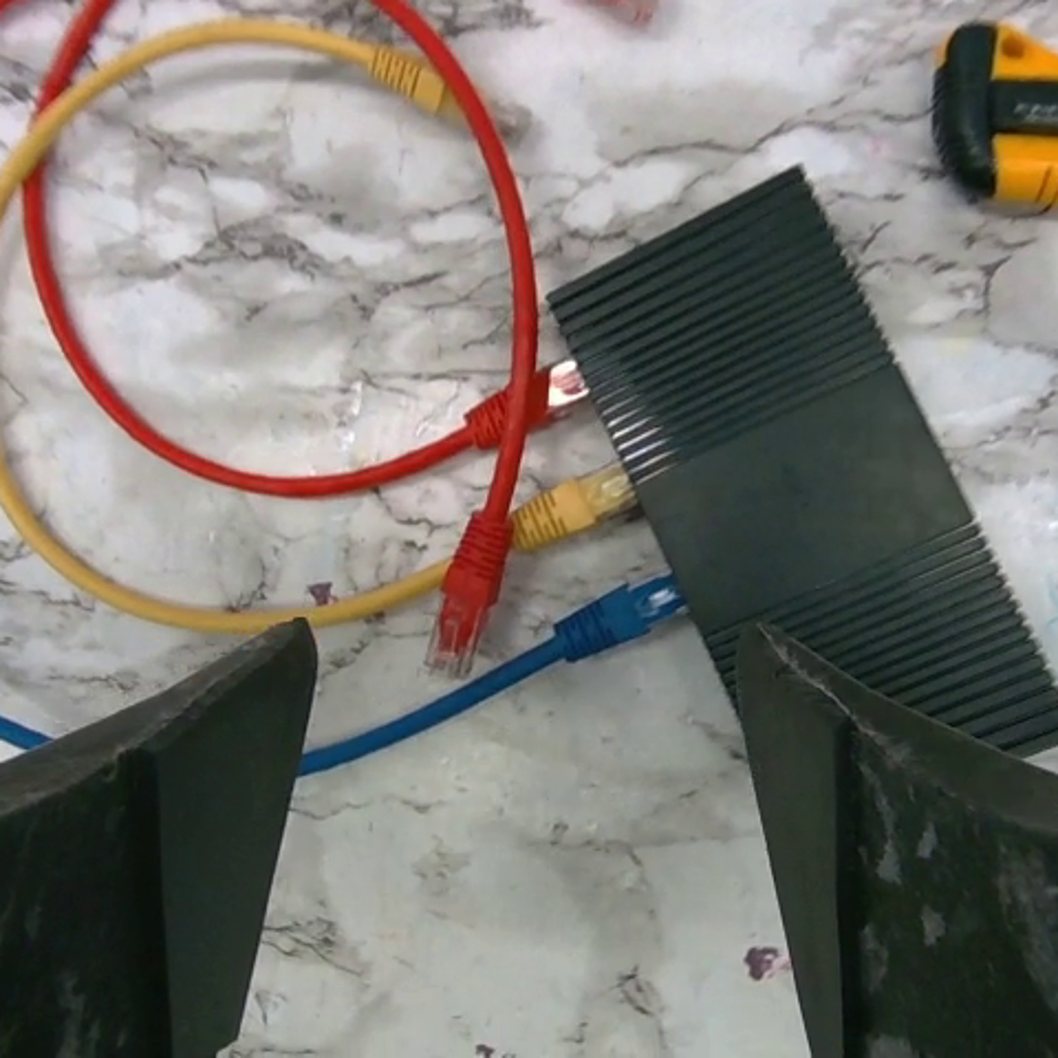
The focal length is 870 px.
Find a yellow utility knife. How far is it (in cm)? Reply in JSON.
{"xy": [1041, 126], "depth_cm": 19.2}
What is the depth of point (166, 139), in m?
0.260
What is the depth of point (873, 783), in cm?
8.6
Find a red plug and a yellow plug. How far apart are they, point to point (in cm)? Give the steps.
Red plug: at (477, 567), depth ≈ 21.4 cm
Yellow plug: at (576, 505), depth ≈ 21.4 cm
Offset across the image ≈ 2.9 cm
Depth offset = 21.4 - 21.4 = 0.0 cm
Distance = sqrt(offset across the image^2 + depth offset^2) = sqrt(2.9^2 + 0.0^2) = 2.9 cm
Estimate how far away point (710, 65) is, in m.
0.226
